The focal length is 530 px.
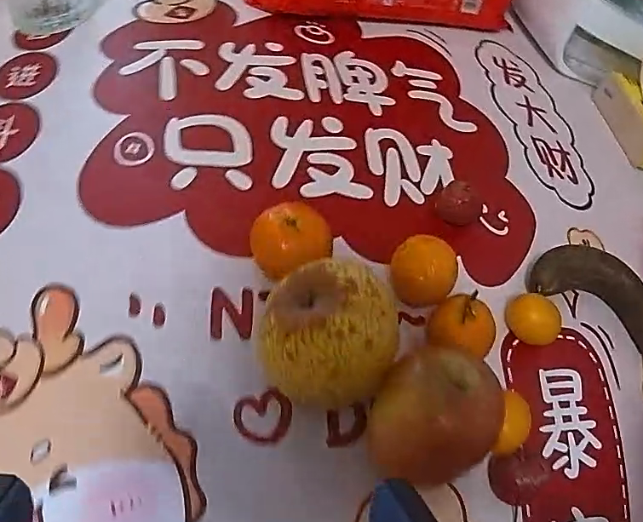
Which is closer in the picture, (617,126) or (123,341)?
(123,341)

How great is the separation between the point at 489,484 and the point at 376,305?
0.123m

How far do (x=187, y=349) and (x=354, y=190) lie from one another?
0.515ft

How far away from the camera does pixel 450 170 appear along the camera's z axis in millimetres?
384

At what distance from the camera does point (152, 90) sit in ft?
1.187

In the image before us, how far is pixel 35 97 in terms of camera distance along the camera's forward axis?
1.111 feet

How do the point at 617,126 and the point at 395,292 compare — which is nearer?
the point at 395,292

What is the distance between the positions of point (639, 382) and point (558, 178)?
17.9 centimetres

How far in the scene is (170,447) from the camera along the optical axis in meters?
0.233

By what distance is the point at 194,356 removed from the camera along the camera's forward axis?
0.857 feet

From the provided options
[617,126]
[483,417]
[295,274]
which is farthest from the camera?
[617,126]

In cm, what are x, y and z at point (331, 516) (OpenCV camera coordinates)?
(0.9, 12.3, 23.5)

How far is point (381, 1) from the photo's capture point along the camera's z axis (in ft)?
1.488

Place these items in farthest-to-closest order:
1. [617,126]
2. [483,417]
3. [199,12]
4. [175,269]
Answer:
[617,126]
[199,12]
[175,269]
[483,417]

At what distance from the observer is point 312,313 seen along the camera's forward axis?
0.231 m

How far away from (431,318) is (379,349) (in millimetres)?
67

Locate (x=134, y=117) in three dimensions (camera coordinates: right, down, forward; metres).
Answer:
(-0.126, -0.104, 0.343)

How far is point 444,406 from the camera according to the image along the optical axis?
21.9cm

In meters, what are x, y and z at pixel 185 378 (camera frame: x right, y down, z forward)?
(-0.068, 0.059, 0.254)

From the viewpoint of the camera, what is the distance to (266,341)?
0.776ft

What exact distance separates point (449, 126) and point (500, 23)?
0.722ft

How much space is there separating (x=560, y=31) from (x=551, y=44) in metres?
0.025
